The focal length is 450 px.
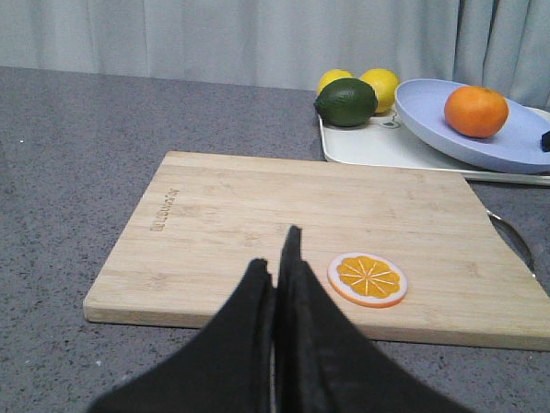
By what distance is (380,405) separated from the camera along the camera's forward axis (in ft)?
0.204

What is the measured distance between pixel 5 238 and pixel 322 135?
366 mm

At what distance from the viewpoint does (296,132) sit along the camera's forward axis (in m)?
0.620

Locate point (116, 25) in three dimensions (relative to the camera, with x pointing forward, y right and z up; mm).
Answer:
(737, -258, 295)

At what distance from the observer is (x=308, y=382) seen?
7.5cm

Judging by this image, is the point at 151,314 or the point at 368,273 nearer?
the point at 151,314

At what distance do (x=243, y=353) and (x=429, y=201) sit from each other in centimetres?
40.1

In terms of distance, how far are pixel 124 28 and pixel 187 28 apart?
0.335ft

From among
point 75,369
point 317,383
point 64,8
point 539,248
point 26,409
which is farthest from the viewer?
point 64,8

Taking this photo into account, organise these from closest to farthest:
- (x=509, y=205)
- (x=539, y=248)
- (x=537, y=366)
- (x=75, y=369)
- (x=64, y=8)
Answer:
(x=75, y=369)
(x=537, y=366)
(x=539, y=248)
(x=509, y=205)
(x=64, y=8)

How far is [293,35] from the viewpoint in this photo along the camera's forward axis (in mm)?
744

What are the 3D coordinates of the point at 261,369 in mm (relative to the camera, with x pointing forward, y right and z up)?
(80, -2, -28)

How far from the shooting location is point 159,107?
0.665m

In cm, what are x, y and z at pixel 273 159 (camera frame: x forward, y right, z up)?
(50.0, -0.2, 5.2)

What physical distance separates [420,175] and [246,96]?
1.160 feet

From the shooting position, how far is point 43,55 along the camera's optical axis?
77.0cm

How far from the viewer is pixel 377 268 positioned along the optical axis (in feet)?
1.126

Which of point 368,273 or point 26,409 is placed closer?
point 26,409

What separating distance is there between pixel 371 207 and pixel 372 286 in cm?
11.7

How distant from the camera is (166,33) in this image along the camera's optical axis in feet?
2.435

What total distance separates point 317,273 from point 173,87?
519 millimetres

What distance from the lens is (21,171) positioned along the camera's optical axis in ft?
1.562
